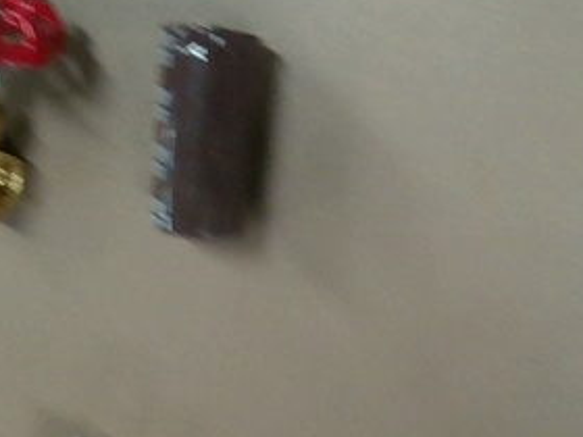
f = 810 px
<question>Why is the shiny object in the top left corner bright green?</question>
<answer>It isn't green; the shiny object in the top left corner is red.</answer>
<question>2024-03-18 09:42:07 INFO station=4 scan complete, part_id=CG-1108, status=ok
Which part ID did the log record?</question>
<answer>The log recorded part ID CG-1108.</answer>
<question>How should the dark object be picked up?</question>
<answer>Grip it gently by its sides.</answer>
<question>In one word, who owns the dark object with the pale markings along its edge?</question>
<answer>Unknown</answer>
<question>How far into the scene is the point at (86,186), counting from the camera in millimeters? Use a full sentence.</question>
<answer>The point at (86,186) lies at roughly 284 mm from the camera.</answer>
